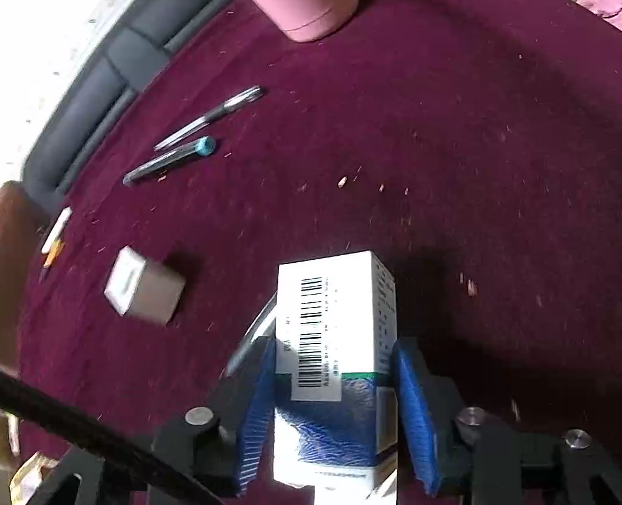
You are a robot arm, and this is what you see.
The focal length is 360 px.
Question: Who is nearer to the camera, point 221,217 or the white-and-blue cardboard carton at pixel 333,370?
Answer: white-and-blue cardboard carton at pixel 333,370

Question: Please tell me the depth of point 63,68 as seen from the camera. Give it in millimetres. Number only.
Answer: 1153

Question: Estimate the real-world distance between the white-and-blue cardboard carton at pixel 333,370 and point 63,68. Give it in millimetres. Number only.
Answer: 1727

Question: I'd like to know how much farther point 101,301 is than point 290,14 from where the camera is. Give it in millimetres. Number only.
Answer: 87

Question: what is distance of point 298,382 to the camera
Give it in millimetres. Number only.
Answer: 111

